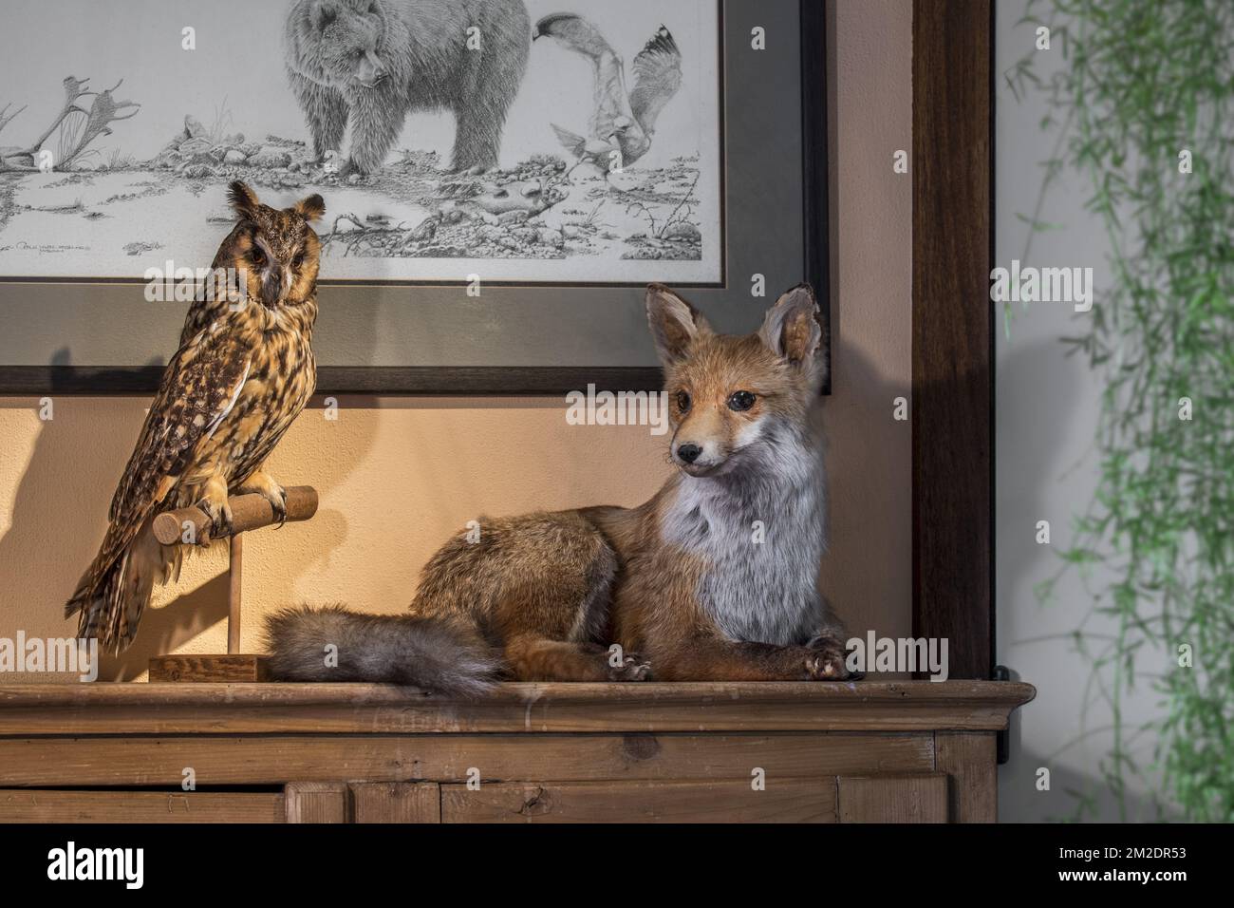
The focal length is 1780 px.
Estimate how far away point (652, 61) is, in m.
1.722
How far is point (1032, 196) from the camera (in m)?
1.645
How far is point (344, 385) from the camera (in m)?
1.673
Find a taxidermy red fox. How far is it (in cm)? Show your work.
Position in the image: (643, 556)
Edges: (292, 680), (821, 447)
Apparent span = sqrt((821 - 292)**2 + (680 - 447)**2) = 578 px
Physical span ~ 48.0 cm
Depth = focal length * physical span / apparent span = 1780 * 48.0 / 578 = 147.8 cm
